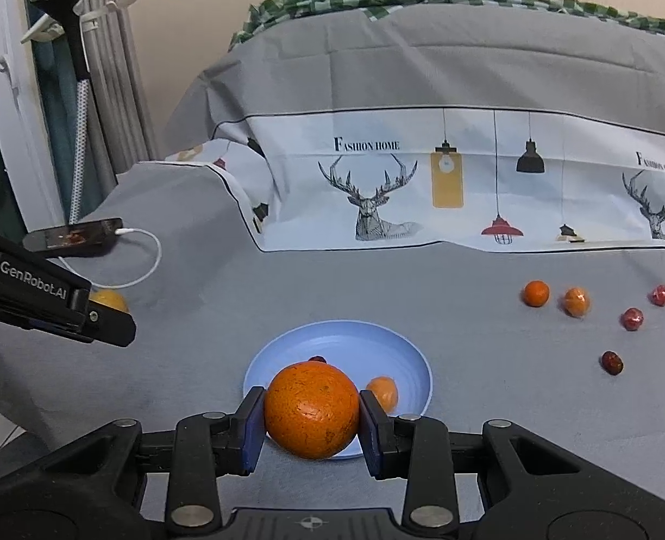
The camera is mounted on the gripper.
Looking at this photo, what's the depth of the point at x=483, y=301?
Its depth is about 546 mm.

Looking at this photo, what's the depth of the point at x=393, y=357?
Its depth is about 451 mm.

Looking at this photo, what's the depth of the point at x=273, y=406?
Its depth is about 122 mm.

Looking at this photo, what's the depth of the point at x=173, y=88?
Its depth is about 1024 mm.

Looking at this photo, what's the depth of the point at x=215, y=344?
Its depth is about 494 mm.

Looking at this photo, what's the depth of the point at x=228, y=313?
Its depth is about 550 mm.

